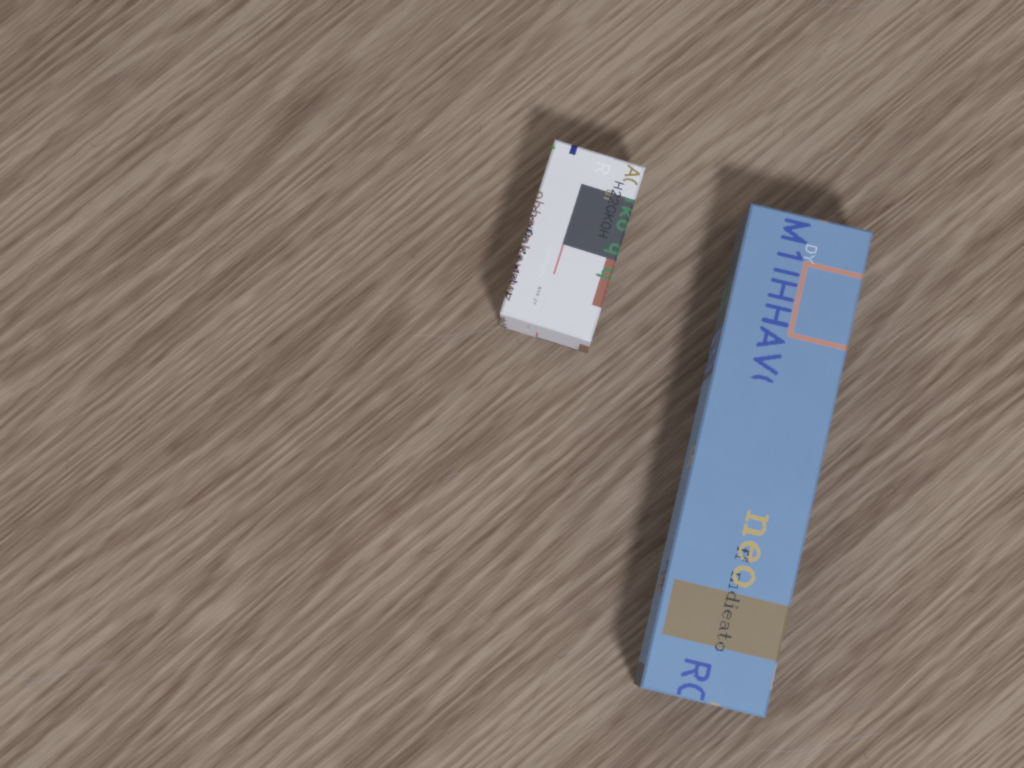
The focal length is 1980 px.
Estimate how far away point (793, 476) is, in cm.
68.7
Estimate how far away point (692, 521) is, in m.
0.685
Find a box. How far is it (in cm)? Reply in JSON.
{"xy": [753, 460], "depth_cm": 68.8}
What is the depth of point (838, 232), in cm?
69.7
